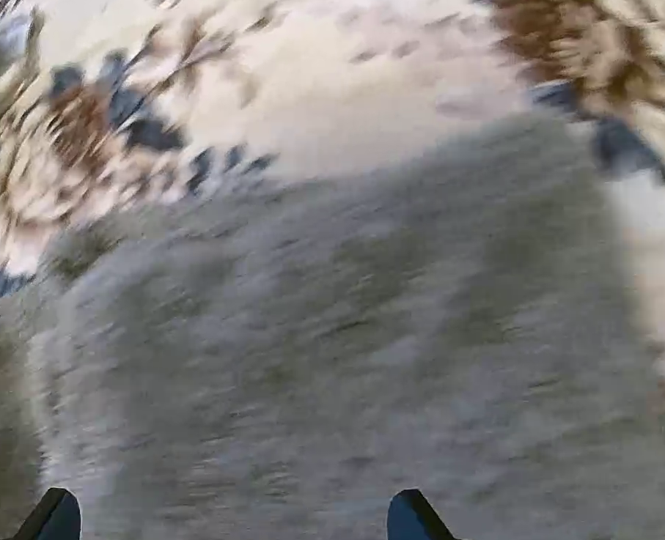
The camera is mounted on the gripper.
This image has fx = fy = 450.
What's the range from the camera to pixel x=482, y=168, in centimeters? Roughly 18.7 cm
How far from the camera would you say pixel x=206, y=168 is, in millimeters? Roughly 306 mm
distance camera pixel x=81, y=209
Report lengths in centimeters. Roughly 32.6 cm
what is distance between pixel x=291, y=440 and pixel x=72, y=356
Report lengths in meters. Roughly 0.119 m
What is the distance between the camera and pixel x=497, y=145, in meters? Roughly 0.188 m
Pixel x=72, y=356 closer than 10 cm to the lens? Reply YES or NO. NO
